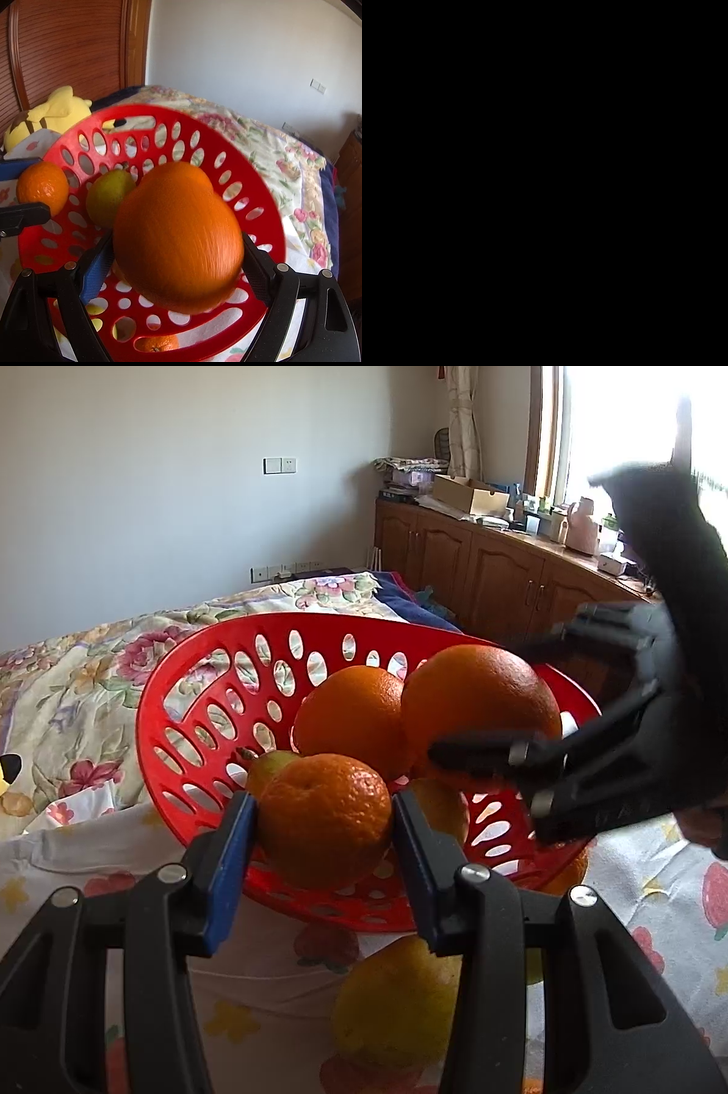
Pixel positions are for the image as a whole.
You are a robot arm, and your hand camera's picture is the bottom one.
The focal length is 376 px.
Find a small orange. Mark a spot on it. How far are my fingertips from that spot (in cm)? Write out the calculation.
Where the fingertips would meet: at (326, 803), depth ≈ 13.1 cm
Small orange: at (324, 820), depth ≈ 9.9 cm
Forward = object depth - fingertip depth = 9.9 - 13.1 = -3.2 cm
Right of the fingertips ≈ -0.1 cm
Down from the fingertips ≈ -0.4 cm
Straight-line distance = sqrt(forward^2 + right^2 + down^2) = sqrt((-3.2)^2 + (-0.1)^2 + (-0.4)^2) = 3.2 cm
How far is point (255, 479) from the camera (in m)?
1.606
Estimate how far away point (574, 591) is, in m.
1.066
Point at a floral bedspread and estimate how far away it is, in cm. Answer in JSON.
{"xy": [86, 680], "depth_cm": 82.2}
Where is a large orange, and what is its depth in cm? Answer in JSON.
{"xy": [482, 698], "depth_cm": 15.9}
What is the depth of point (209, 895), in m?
0.069
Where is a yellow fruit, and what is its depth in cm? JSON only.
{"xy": [391, 1003], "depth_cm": 10.4}
